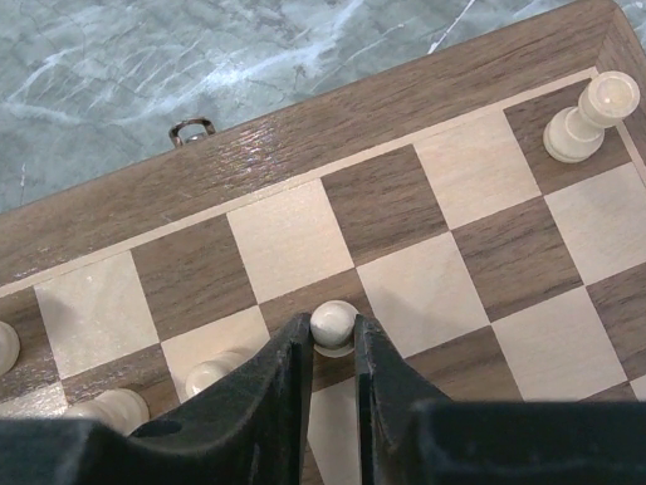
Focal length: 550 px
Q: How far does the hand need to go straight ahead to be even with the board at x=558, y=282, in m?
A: 0.018m
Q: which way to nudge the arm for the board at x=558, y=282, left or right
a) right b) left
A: a)
